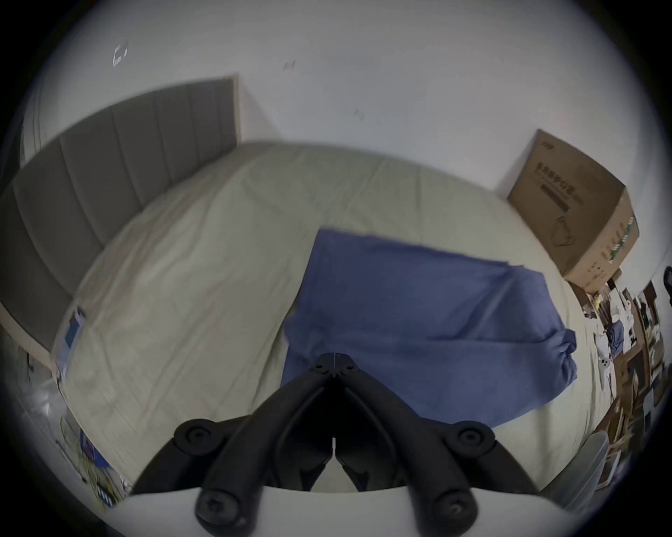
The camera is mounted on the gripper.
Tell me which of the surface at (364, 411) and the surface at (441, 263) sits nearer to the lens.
the surface at (364, 411)

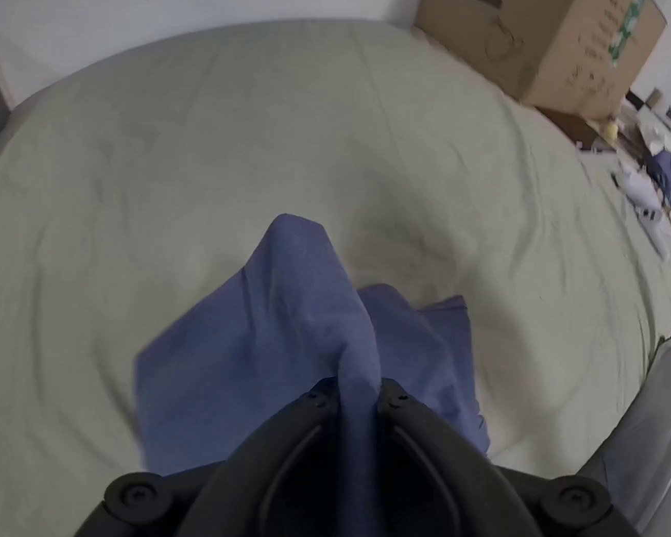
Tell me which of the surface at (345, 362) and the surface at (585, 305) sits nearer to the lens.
the surface at (345, 362)

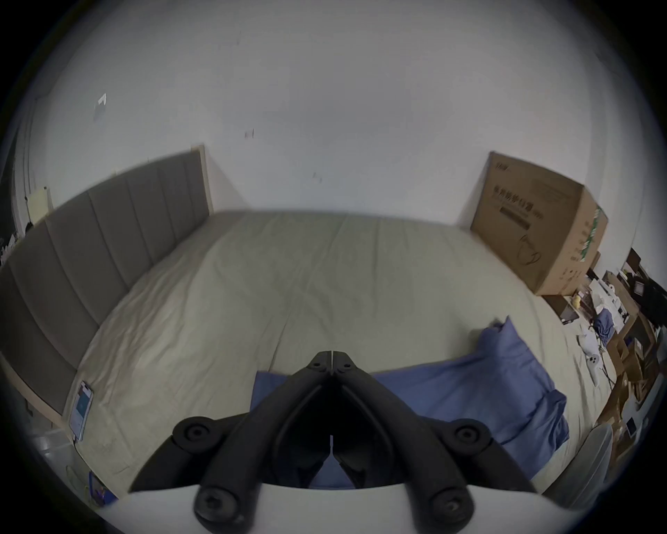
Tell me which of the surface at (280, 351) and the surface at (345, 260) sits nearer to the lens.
the surface at (280, 351)

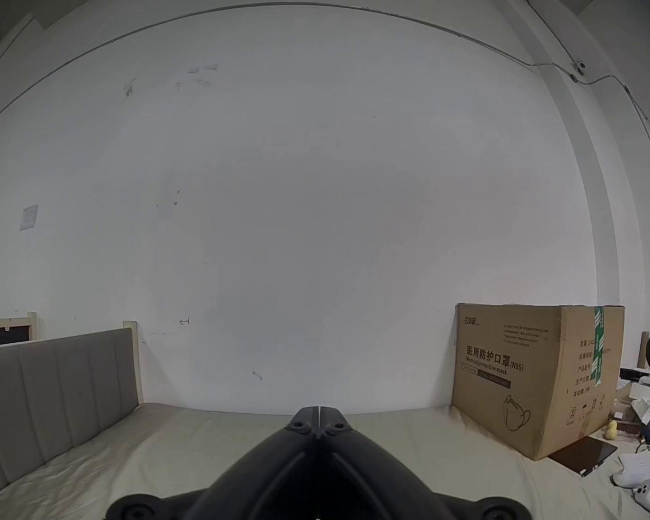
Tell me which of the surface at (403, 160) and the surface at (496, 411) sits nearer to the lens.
the surface at (496, 411)

